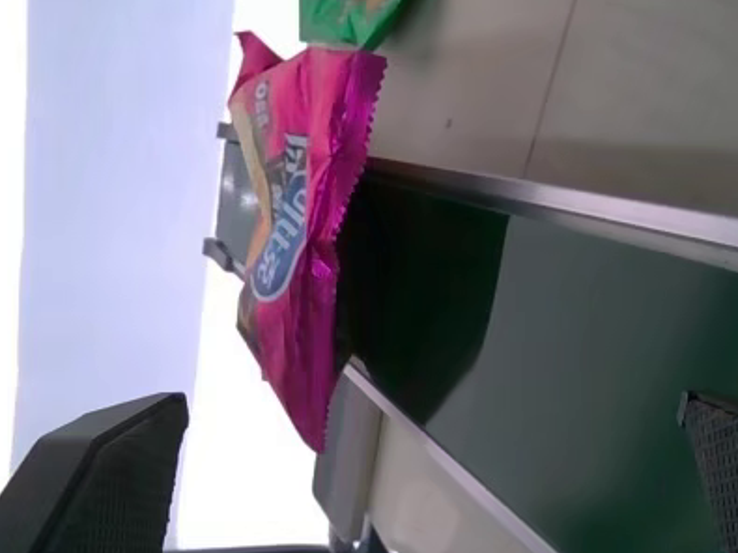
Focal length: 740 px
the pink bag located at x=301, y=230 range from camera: 27.8 centimeters
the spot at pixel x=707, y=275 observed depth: 14.8 centimeters
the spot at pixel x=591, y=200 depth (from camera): 18.3 centimeters
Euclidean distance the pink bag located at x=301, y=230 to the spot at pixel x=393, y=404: 7.4 centimeters
